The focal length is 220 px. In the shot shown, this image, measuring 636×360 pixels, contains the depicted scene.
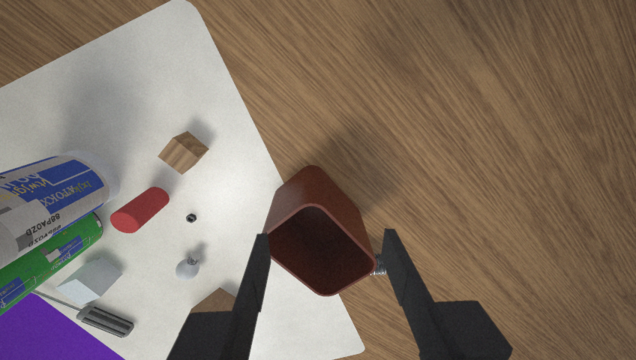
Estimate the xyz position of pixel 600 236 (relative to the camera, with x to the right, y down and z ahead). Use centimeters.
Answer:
(37.3, 7.5, 29.5)

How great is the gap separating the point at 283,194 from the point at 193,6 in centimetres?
17.5

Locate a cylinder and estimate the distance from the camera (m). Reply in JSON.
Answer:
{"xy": [139, 210], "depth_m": 0.216}

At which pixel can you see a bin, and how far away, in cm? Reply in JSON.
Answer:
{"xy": [317, 235], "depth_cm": 28.1}

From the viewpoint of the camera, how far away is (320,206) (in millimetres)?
172

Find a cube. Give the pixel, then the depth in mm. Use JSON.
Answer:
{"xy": [183, 152], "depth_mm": 208}

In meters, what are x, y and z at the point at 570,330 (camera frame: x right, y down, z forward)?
(0.433, 0.258, 0.383)

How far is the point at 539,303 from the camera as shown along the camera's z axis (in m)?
0.351

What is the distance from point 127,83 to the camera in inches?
8.10

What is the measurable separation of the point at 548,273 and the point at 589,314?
5.75 inches

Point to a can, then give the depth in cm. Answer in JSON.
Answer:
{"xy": [46, 260], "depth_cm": 21.2}

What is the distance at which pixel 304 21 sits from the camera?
0.617 feet

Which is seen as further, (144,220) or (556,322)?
(556,322)

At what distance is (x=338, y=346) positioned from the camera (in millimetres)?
390

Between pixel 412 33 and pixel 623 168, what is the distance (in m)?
0.293

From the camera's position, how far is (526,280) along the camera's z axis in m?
0.328

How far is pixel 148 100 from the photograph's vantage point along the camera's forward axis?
0.212m

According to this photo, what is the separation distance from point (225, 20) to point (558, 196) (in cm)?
40.4

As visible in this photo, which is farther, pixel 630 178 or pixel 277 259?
pixel 630 178

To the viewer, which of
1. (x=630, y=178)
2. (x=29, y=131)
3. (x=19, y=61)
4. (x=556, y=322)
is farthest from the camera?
(x=556, y=322)

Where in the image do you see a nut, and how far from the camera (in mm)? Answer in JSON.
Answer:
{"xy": [190, 219], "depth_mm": 269}

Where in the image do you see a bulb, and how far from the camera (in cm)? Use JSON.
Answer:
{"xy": [188, 267], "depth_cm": 27.6}

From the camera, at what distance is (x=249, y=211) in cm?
26.7
